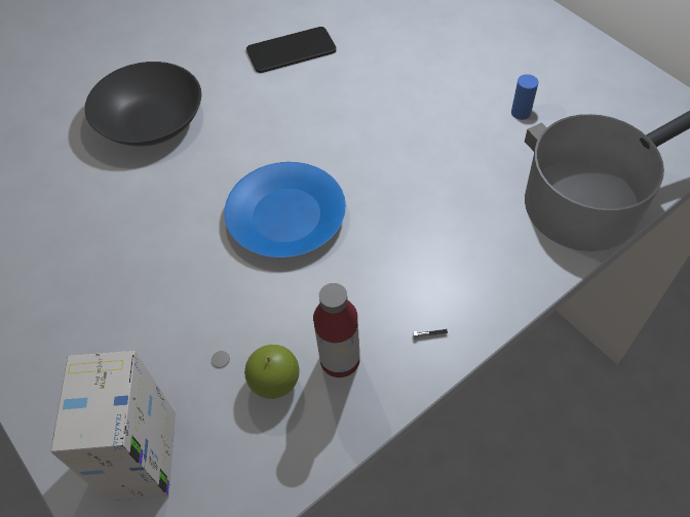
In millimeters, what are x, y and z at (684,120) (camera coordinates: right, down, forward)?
(464, -189, 938)

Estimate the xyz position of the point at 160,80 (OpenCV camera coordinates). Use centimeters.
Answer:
(-29.2, -28.3, 113.8)

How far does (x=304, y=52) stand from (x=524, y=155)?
41.0 centimetres

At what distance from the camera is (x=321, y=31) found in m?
1.217

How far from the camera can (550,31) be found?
47.61 inches

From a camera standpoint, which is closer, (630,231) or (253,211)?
(630,231)

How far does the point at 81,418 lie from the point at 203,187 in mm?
449

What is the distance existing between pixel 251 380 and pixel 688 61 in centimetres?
84.5

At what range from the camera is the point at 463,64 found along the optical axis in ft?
3.840

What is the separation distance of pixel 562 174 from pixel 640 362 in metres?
0.919

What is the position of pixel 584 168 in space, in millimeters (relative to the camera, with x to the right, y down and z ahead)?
(356, -134, 1029)

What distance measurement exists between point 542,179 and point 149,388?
54.3 centimetres

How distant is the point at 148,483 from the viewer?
2.473ft

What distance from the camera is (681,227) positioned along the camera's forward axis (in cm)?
130.5

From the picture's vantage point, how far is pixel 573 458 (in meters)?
1.616

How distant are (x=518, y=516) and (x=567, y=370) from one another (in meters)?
0.388

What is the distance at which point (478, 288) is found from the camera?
0.926 meters

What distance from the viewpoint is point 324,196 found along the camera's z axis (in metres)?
1.011

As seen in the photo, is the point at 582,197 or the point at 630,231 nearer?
the point at 630,231

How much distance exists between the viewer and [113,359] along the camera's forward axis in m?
0.706
